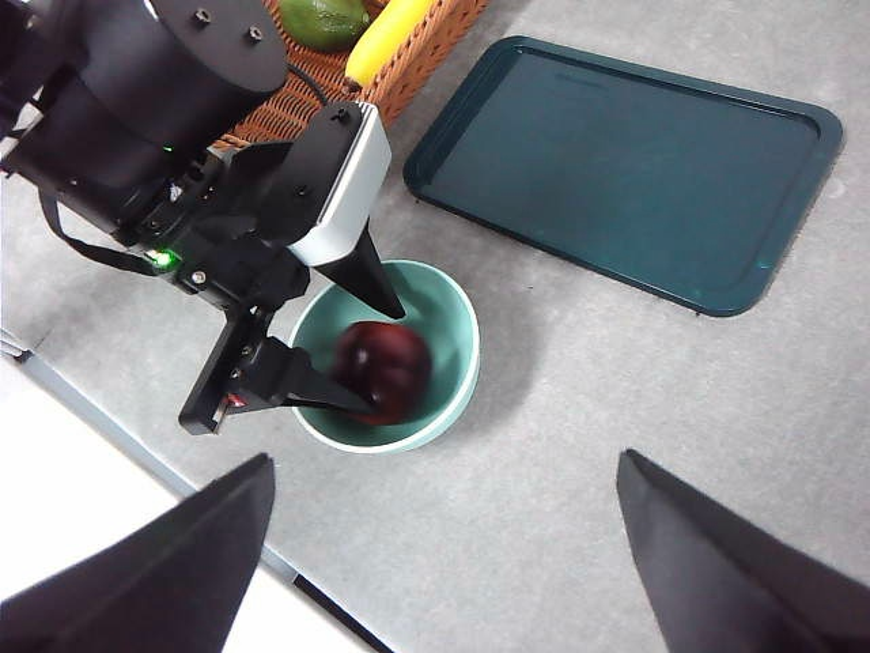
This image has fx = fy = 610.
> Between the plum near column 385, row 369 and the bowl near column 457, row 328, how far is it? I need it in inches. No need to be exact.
Close to 2 inches.
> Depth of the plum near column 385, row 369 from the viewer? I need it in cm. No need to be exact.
Somewhere near 34 centimetres.
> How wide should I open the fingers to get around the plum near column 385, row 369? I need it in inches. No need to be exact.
Somewhere near 2 inches.
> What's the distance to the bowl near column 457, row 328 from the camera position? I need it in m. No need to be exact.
Looks like 0.37 metres.
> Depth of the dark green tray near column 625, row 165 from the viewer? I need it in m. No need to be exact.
Close to 0.42 metres.
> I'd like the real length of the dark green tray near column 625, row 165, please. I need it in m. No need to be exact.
I'd put the dark green tray near column 625, row 165 at 0.27 metres.
